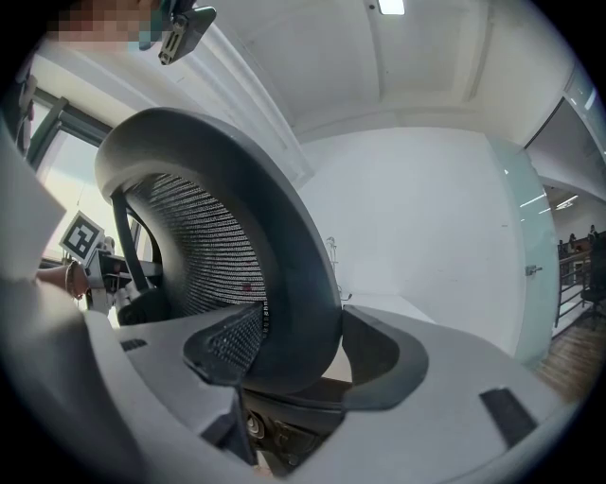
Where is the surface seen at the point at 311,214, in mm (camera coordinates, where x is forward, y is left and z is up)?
(1292, -74, 223)

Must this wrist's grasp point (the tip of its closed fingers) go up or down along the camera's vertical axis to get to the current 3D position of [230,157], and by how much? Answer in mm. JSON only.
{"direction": "up", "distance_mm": 101}

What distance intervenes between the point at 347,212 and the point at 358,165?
477 mm

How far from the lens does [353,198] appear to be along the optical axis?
1.16m

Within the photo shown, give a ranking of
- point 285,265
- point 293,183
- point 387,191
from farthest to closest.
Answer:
point 293,183 > point 387,191 > point 285,265

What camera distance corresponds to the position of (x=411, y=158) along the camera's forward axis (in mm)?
1010

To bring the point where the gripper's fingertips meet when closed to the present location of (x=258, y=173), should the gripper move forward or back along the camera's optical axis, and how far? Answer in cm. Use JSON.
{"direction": "back", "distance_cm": 3.0}

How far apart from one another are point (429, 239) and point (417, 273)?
0.27 metres

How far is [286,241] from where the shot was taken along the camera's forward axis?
0.282 feet

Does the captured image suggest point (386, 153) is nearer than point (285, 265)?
No

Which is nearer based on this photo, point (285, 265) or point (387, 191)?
point (285, 265)

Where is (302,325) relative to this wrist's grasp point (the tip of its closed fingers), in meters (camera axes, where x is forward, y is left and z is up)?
(-0.016, -0.006, -0.008)

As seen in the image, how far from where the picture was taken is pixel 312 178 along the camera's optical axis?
1368 millimetres

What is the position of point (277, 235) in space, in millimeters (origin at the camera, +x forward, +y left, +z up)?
(86, 16, 2)

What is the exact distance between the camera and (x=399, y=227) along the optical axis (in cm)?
97.5

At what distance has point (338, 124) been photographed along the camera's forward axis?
5.166 ft

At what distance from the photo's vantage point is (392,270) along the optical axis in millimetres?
940

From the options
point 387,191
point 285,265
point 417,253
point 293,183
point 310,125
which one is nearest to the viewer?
point 285,265

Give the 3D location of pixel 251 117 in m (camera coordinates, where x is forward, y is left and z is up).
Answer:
(0.756, 0.351, 0.810)

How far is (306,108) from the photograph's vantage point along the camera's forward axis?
1.66 metres

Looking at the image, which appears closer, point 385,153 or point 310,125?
point 385,153

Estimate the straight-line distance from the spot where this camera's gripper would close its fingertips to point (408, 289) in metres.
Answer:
1.12

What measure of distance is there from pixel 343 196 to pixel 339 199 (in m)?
0.05

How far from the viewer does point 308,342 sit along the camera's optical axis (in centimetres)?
9.1

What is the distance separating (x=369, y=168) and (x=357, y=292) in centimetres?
107.1

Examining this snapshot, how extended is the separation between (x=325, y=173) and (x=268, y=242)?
1.41 meters

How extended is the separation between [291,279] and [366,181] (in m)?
1.30
